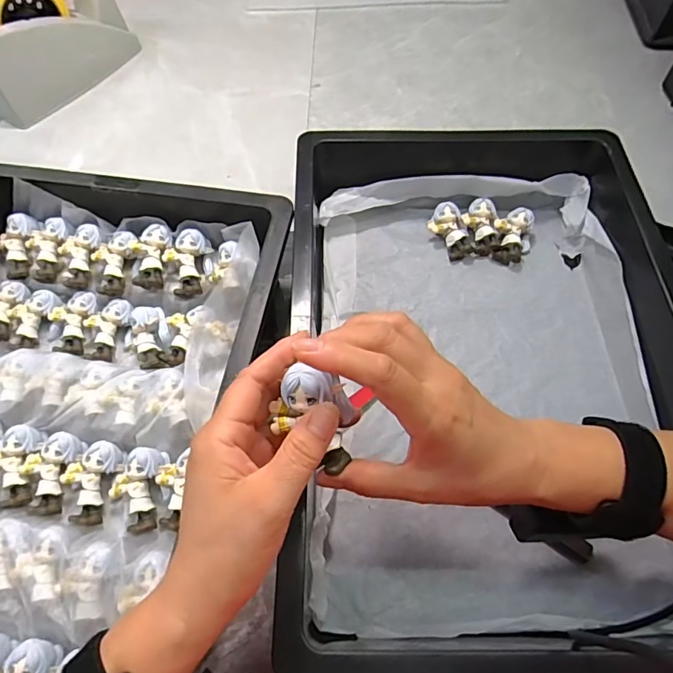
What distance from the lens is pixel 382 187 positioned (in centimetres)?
49.0

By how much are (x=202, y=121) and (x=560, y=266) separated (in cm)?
45.4

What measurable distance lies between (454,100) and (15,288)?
0.540 meters

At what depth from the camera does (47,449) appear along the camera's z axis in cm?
36.7

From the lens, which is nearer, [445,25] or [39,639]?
[39,639]

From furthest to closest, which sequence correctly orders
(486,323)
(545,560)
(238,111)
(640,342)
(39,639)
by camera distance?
(238,111) → (486,323) → (640,342) → (545,560) → (39,639)

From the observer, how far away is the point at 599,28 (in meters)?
0.651

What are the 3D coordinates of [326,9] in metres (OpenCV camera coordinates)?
(-0.014, -0.476, 0.703)

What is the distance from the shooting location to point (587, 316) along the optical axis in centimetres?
45.8

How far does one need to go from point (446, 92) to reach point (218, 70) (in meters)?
0.300

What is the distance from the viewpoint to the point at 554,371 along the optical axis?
43.5 cm

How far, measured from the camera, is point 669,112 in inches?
22.36

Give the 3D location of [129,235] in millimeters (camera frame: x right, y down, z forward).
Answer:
(-190, -93, 440)

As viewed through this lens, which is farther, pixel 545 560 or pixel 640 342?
pixel 640 342

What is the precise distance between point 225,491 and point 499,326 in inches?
12.92

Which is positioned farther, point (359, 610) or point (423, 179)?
point (423, 179)

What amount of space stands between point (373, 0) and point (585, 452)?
0.721 meters

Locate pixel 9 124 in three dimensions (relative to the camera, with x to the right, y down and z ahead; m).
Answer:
(-0.399, -0.258, 0.585)

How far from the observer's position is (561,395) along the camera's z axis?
1.380 feet

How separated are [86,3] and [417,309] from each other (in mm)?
566

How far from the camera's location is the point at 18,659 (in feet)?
0.980

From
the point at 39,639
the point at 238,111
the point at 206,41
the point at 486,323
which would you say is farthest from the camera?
the point at 206,41

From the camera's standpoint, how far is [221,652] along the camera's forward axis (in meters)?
0.329
